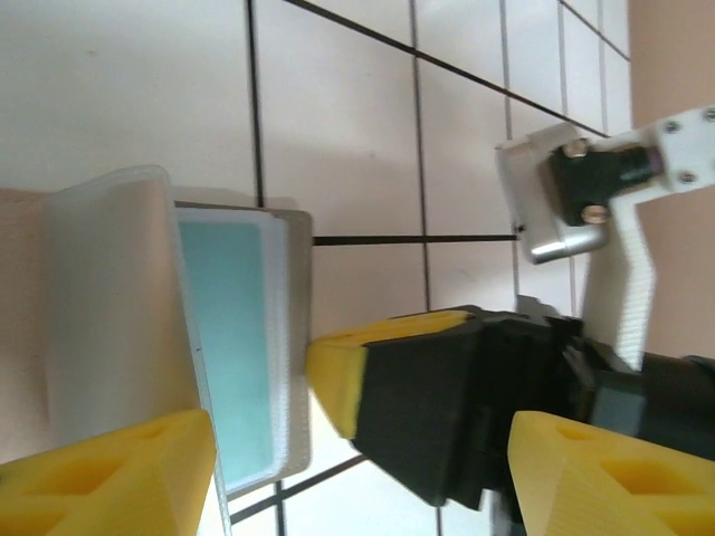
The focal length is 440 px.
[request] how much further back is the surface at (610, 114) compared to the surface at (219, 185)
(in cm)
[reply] 29.3 cm
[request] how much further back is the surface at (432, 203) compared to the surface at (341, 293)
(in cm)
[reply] 4.6 cm
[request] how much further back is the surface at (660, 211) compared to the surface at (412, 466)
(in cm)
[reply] 37.6 cm
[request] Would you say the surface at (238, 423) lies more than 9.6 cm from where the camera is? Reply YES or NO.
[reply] YES
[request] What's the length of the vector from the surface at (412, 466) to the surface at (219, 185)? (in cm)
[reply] 11.5 cm
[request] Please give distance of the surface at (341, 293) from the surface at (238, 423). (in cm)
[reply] 7.0 cm
